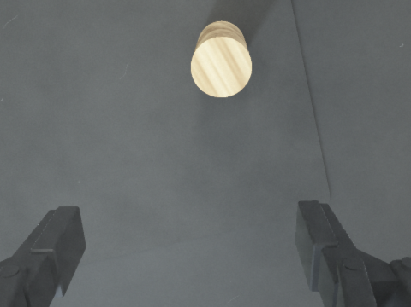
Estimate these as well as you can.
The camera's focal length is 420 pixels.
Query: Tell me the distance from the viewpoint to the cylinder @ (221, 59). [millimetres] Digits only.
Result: 206
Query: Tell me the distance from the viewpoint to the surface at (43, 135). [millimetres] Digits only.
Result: 296
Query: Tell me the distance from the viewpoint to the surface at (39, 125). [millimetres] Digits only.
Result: 293
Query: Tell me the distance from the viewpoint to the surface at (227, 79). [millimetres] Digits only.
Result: 210
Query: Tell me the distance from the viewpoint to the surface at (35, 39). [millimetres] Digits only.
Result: 268
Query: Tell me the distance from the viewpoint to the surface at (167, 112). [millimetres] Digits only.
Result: 285
